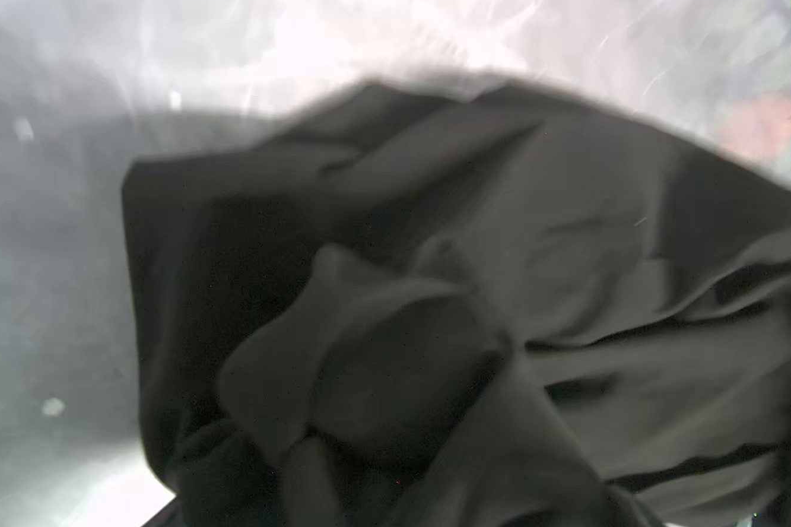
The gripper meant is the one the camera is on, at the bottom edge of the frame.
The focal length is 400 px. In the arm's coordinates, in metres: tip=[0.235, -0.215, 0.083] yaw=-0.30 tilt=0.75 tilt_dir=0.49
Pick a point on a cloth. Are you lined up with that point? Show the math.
Cloth: at (644, 337)
Going straight down, the gripper lands at: (301, 430)
Error right in the picture ≈ 0.137 m
Error up in the picture ≈ 0.031 m
Picture right, in the arm's axes = (cos(yaw), sin(yaw)) = (cos(-0.30), sin(-0.30)) = (0.955, -0.296)
Picture up, in the arm's axes = (-sin(yaw), cos(yaw)) = (0.296, 0.955)
Move = error right × picture right + error up × picture up = 0.137 × (0.955, -0.296) + 0.031 × (0.296, 0.955) = (0.140, -0.011) m
New position = tip + move = (0.235, -0.215) + (0.140, -0.011) = (0.375, -0.226) m
Length of the move = √(0.140² + (-0.011)²) = 0.140 m
Lined up (within 0.02 m)? 0.140 ≥ 0.02, so no
